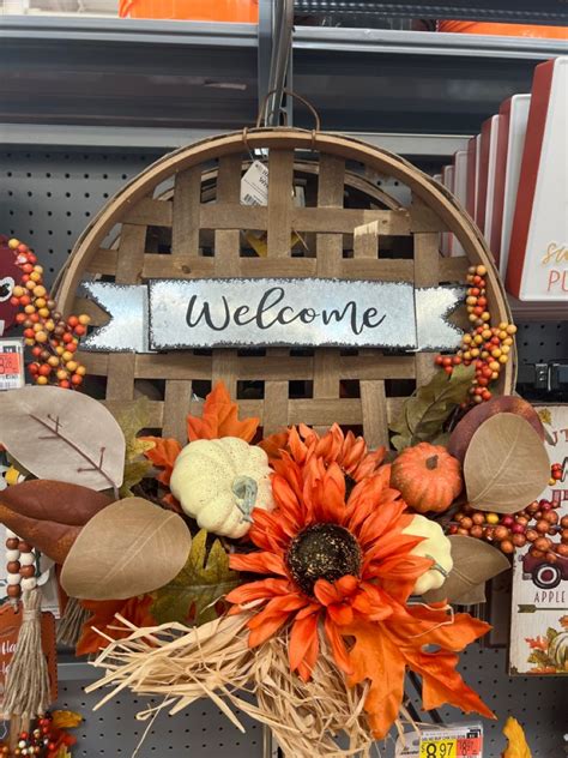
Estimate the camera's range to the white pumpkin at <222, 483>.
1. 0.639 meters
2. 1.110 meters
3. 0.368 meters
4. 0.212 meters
1
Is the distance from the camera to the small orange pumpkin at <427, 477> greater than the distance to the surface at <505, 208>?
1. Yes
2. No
2
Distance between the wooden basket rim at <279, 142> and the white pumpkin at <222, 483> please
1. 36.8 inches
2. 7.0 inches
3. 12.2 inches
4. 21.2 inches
3
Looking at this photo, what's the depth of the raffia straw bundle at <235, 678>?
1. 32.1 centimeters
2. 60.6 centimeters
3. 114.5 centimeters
2
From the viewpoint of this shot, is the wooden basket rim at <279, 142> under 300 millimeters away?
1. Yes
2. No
2
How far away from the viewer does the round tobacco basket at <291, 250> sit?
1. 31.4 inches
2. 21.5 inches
1
